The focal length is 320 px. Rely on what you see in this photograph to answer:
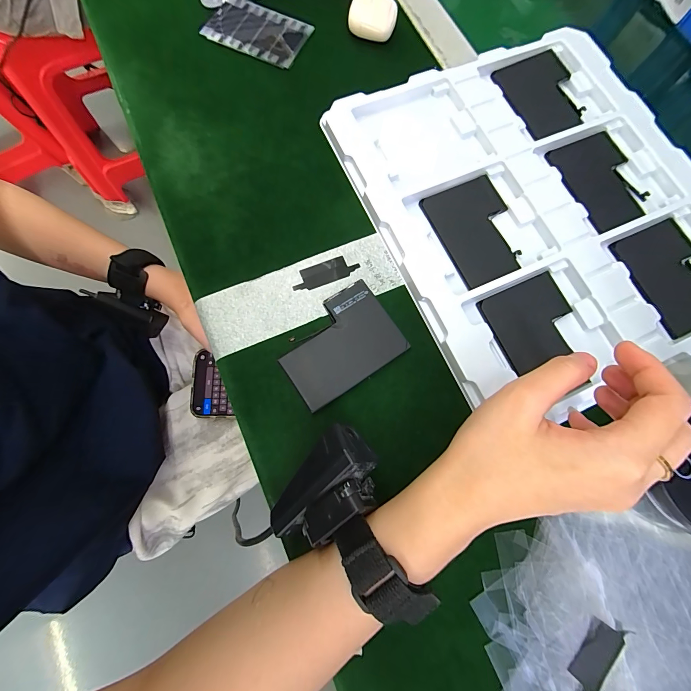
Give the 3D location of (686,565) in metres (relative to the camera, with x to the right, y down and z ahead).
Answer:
(0.235, 0.152, 0.221)

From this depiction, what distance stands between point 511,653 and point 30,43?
1.257 meters

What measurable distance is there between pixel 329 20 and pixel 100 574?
2.209ft

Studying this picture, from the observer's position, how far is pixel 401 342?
0.244 m

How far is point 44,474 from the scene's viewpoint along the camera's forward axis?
0.817ft

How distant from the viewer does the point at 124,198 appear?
1.057 m

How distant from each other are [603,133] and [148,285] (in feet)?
1.586

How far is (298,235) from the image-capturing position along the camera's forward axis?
0.270m

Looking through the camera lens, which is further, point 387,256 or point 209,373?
point 209,373

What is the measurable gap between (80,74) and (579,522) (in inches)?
64.65

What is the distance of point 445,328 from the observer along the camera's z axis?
244 millimetres

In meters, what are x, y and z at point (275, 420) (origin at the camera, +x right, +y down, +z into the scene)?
(-0.051, 0.054, 0.230)

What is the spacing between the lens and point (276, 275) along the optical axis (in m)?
0.260

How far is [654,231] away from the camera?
28.6cm

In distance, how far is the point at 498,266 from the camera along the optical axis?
0.870 feet

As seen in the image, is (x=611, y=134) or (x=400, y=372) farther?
(x=611, y=134)

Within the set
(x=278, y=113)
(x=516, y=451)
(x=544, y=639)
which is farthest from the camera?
(x=278, y=113)

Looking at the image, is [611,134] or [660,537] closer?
[660,537]

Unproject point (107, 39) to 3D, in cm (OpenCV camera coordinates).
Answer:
(-23.7, -30.5, 31.5)

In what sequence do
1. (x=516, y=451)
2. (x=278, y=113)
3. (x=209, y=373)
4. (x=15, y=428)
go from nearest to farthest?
(x=516, y=451) → (x=15, y=428) → (x=278, y=113) → (x=209, y=373)

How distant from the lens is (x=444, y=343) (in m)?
0.244

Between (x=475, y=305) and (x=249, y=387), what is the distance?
7.53 inches

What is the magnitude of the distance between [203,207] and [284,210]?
0.067 m
